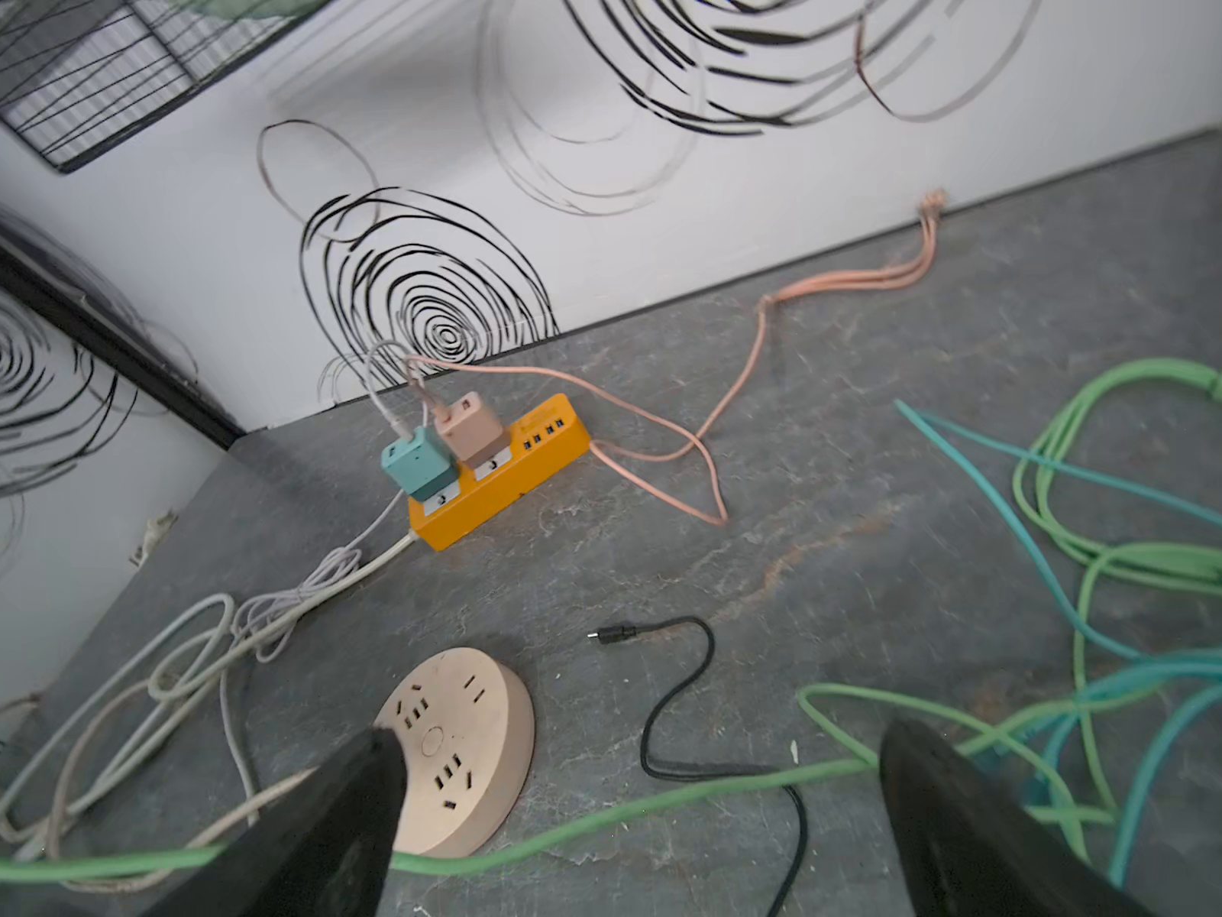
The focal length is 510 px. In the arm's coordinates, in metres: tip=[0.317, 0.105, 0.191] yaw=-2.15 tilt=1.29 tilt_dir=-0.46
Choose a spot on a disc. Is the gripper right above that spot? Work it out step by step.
Disc: at (463, 753)
Spot straight below the gripper: (800, 891)
Error right in the image ≈ -0.161 m
Error up in the image ≈ 0.061 m
Image right, in the arm's axes = (cos(yaw), sin(yaw)) = (cos(-2.15), sin(-2.15)) = (-0.547, -0.837)
Image up, in the arm's axes = (-sin(yaw), cos(yaw)) = (0.837, -0.547)
Move = error right × image right + error up × image up = -0.161 × (-0.547, -0.837) + 0.061 × (0.837, -0.547) = (0.139, 0.101) m
Target = tip + move = (0.317, 0.105) + (0.139, 0.101) = (0.456, 0.206) m
Length of the move = √(0.139² + 0.101²) = 0.172 m
Lined up (within 0.02 m)? 0.172 ≥ 0.02, so no
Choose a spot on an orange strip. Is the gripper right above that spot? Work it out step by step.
Orange strip: at (511, 468)
Spot straight below the gripper: (800, 891)
Error right in the image ≈ -0.166 m
Error up in the image ≈ 0.258 m
Image right, in the arm's axes = (cos(yaw), sin(yaw)) = (cos(-2.15), sin(-2.15)) = (-0.547, -0.837)
Image up, in the arm's axes = (-sin(yaw), cos(yaw)) = (0.837, -0.547)
Move = error right × image right + error up × image up = -0.166 × (-0.547, -0.837) + 0.258 × (0.837, -0.547) = (0.307, -0.002) m
Target = tip + move = (0.317, 0.105) + (0.307, -0.002) = (0.624, 0.103) m
Length of the move = √(0.307² + (-0.002)²) = 0.307 m
Lined up (within 0.02 m)? 0.307 ≥ 0.02, so no
